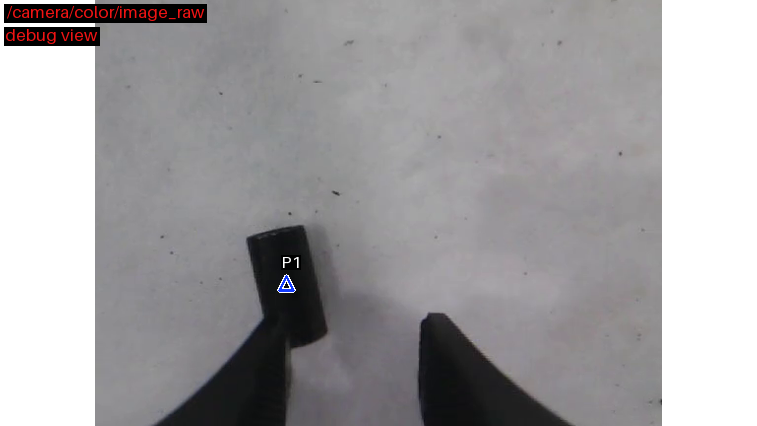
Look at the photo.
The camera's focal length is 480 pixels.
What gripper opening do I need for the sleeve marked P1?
17 mm.
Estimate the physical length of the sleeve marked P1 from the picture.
35 mm.
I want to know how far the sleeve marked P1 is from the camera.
140 mm.
